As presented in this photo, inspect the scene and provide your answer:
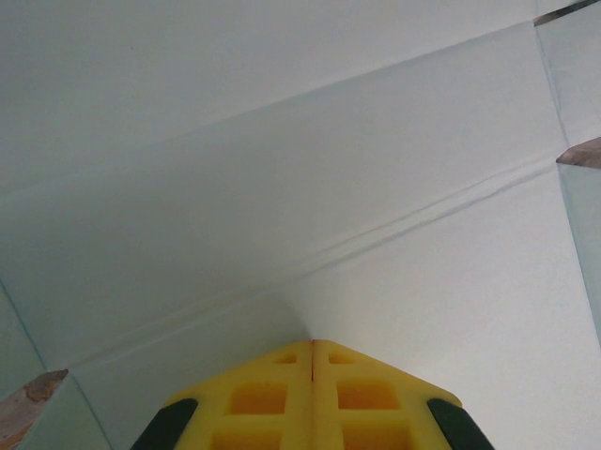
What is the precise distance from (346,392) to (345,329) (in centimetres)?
2.4

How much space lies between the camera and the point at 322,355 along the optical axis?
0.080m

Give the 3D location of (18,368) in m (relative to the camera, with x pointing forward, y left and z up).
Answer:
(0.078, 0.061, -0.031)

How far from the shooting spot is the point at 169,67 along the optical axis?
79 millimetres

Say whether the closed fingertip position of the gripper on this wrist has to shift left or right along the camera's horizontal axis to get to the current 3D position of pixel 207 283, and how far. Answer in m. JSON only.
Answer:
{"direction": "left", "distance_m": 0.024}

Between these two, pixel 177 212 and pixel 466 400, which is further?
pixel 466 400

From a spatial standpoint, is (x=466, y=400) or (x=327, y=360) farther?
(x=466, y=400)

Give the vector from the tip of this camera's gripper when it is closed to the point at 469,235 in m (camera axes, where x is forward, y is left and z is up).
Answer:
(0.007, -0.043, 0.032)

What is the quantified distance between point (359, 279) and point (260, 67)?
5.6 centimetres

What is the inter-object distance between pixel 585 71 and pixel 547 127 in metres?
0.021

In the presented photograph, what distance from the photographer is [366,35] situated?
89 mm

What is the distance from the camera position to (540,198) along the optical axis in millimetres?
104

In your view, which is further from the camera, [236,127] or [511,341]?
[511,341]

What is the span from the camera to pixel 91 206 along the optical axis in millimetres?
78

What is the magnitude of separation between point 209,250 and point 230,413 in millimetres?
35

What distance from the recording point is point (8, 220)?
0.246 feet

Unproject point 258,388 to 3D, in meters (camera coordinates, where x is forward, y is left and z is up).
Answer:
(0.071, 0.009, -0.032)

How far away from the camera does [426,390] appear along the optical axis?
65 mm

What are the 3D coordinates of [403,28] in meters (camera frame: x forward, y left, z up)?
(0.091, -0.024, 0.049)

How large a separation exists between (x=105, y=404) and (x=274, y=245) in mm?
53

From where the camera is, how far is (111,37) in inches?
3.02

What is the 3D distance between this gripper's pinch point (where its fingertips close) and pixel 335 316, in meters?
0.014

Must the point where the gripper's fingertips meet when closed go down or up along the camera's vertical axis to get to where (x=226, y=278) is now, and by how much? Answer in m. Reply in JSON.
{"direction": "up", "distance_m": 0.023}

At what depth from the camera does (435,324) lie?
10.0 cm

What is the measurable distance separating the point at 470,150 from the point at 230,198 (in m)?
0.064
